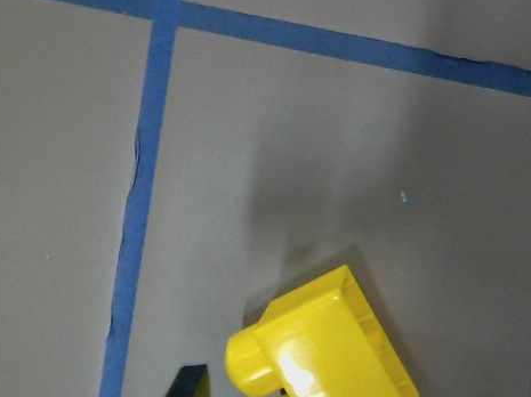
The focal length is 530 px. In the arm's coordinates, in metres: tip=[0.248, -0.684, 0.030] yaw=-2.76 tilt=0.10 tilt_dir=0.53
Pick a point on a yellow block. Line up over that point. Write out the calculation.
Yellow block: at (323, 372)
Going straight down, the gripper lands at: (374, 355)
Offset right in the image ≈ -0.017 m
Offset up in the image ≈ -0.006 m
Image right, in the arm's axes = (cos(yaw), sin(yaw)) = (cos(-2.76), sin(-2.76)) = (-0.928, -0.372)
Image up, in the arm's axes = (-sin(yaw), cos(yaw)) = (0.372, -0.928)
Move = offset right · image right + offset up · image up = -0.017 · (-0.928, -0.372) + (-0.006) · (0.372, -0.928) = (0.014, 0.012) m
New position = tip + move = (0.248, -0.684) + (0.014, 0.012) = (0.262, -0.672) m
Length of the move = √(0.014² + 0.012²) = 0.018 m
Lined up before moving (within 0.02 m)? 0.018 < 0.02, so yes
